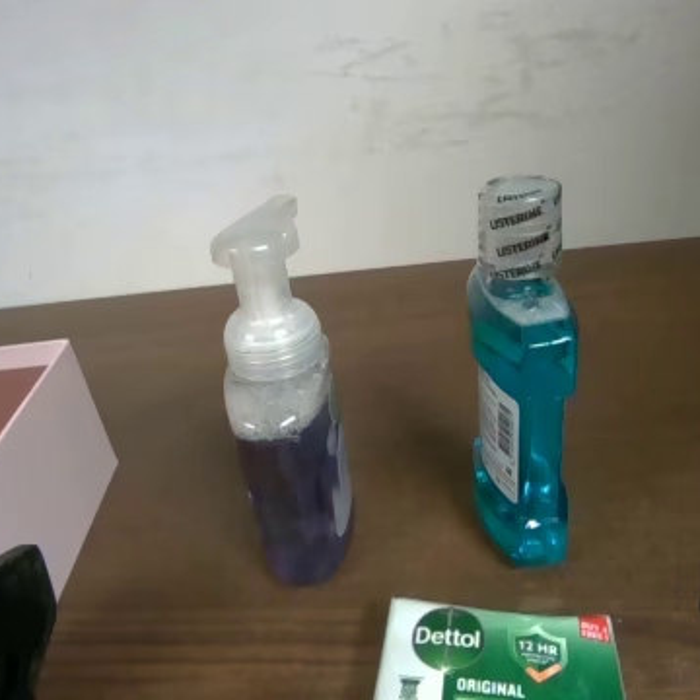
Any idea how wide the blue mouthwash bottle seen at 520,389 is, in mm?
39 millimetres
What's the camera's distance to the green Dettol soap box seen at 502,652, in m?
0.231 metres
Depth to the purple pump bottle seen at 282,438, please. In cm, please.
25.7 centimetres
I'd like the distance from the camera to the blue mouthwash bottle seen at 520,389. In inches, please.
9.6 inches
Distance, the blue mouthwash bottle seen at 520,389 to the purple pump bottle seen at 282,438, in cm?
9.6 centimetres
